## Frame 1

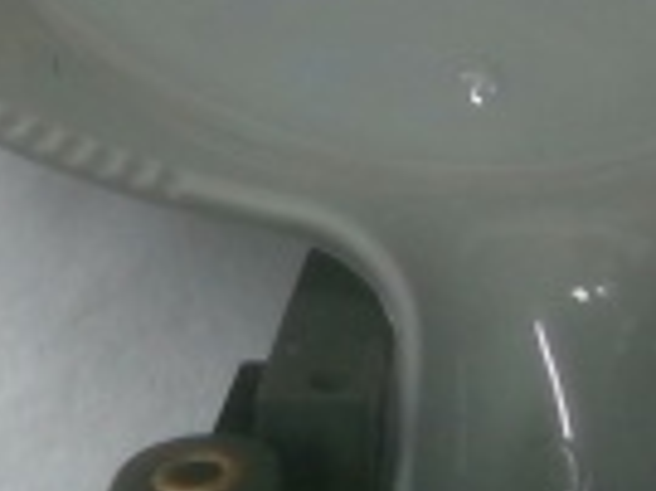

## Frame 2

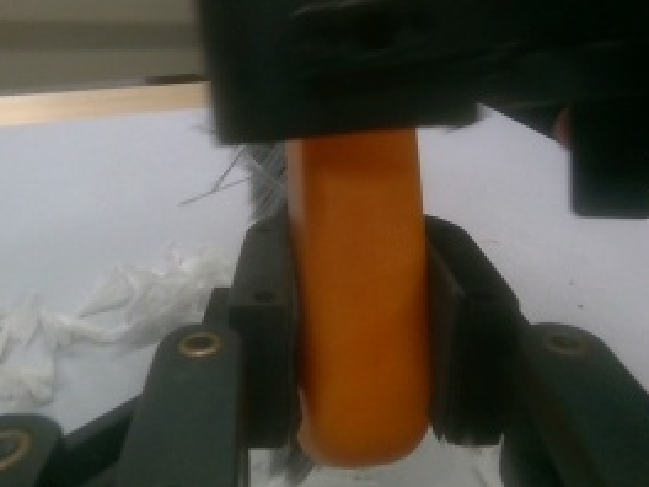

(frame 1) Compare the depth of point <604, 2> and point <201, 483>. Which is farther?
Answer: Point <604, 2>.
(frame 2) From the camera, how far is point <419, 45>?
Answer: Somewhere near 61 mm.
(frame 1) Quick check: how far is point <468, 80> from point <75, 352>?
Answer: About 57 mm, straight-line.
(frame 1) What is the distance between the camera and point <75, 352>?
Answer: About 128 mm from the camera.
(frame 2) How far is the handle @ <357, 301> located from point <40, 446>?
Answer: Close to 44 mm.
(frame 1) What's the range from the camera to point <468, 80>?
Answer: Roughly 129 mm from the viewpoint.
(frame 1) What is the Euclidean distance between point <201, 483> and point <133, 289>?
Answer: Around 62 mm, point to point.
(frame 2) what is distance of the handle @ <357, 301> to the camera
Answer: Looks like 79 mm.
